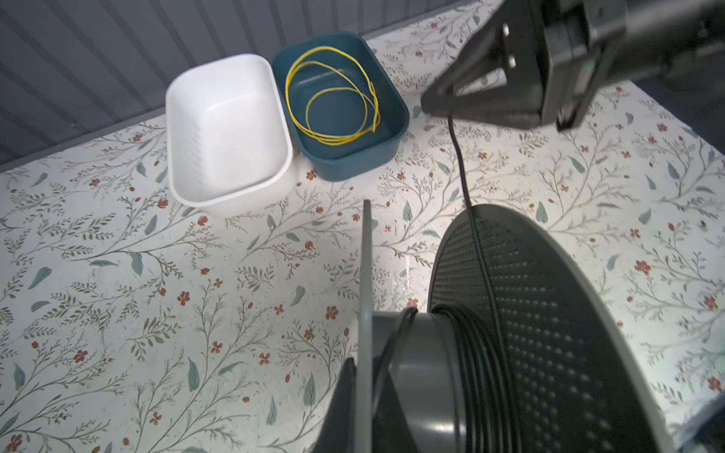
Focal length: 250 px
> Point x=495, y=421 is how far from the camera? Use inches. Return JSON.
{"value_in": 3.8}
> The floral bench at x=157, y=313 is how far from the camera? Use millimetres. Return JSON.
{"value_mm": 329}
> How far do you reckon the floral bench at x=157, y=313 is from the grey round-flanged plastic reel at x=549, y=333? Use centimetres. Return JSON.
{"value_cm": 41.6}
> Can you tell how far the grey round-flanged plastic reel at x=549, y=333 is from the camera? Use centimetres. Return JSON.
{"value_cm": 8.3}
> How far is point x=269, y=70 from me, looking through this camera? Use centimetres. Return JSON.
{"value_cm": 39.2}
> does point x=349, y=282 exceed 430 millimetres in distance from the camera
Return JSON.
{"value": false}
